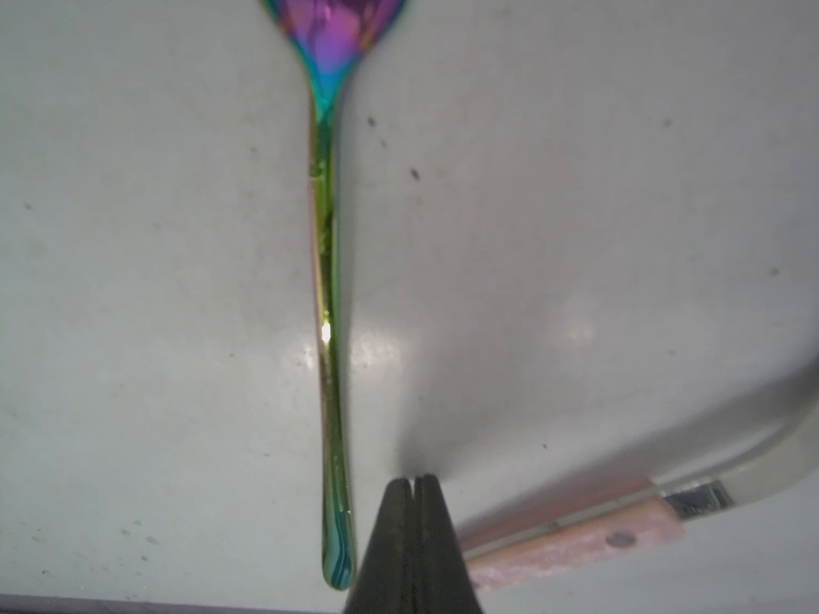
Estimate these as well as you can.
**Question:** In the gripper's frame, what's the up/down move from the current aim to the spoon near (335, 6) in centimeters?
**Answer:** Up 9.8 centimeters.

**Question:** How far is the spoon near (335, 6) displaced sideways from the gripper fingers in centimeters?
**Answer:** Left 1.2 centimeters.

**Question:** Compute the lateral displacement of the pale pink handle near (645, 525) from the center of the fingertips. Answer in centimeters.
**Answer:** Right 5.1 centimeters.

**Question:** From the camera, how far is the spoon near (335, 6) in centimeters?
**Answer:** 5.0 centimeters.

